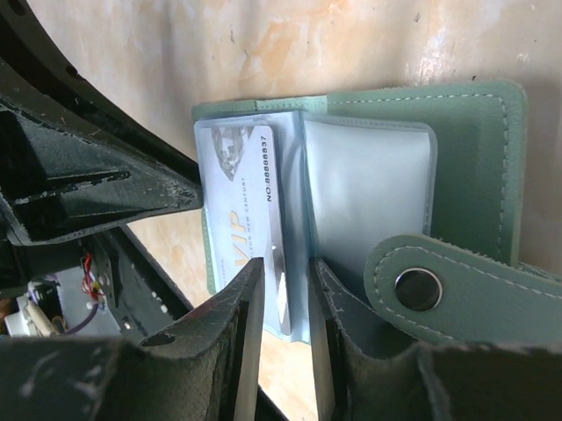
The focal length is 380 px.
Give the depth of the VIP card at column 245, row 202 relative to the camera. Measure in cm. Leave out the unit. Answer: 15.9
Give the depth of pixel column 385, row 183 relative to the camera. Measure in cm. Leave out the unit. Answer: 10.4
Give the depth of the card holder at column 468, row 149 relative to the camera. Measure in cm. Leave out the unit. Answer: 9.2
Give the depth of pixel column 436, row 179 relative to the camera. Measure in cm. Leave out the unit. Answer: 9.9
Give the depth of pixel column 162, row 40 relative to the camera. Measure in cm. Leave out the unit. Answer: 20.9
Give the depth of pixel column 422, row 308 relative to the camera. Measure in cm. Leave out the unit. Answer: 8.7
